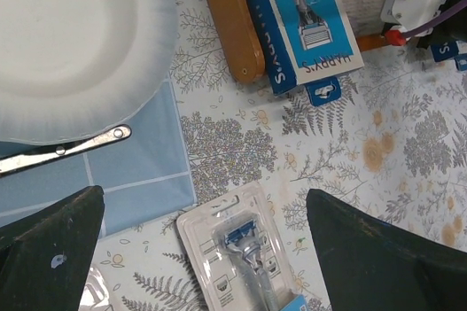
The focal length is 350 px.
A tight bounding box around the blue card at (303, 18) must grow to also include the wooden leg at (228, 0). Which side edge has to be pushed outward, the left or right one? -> left
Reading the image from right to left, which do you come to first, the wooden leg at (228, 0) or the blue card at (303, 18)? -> the blue card
